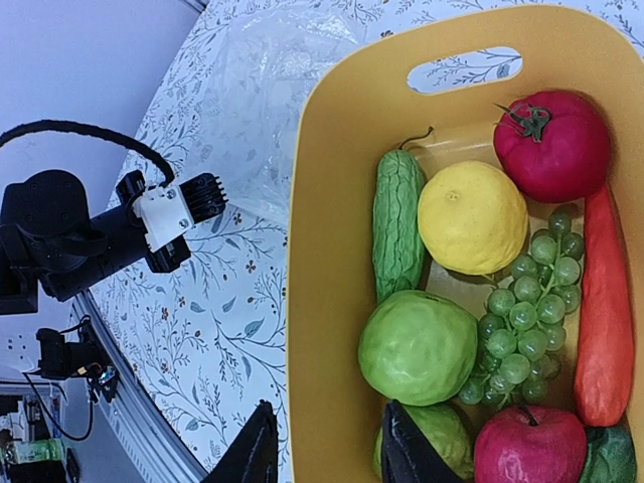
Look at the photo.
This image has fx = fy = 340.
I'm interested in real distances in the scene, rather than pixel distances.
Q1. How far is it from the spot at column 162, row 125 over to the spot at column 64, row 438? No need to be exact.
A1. about 87 cm

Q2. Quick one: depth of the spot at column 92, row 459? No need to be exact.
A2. about 53 cm

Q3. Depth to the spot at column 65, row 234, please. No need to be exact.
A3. about 19 cm

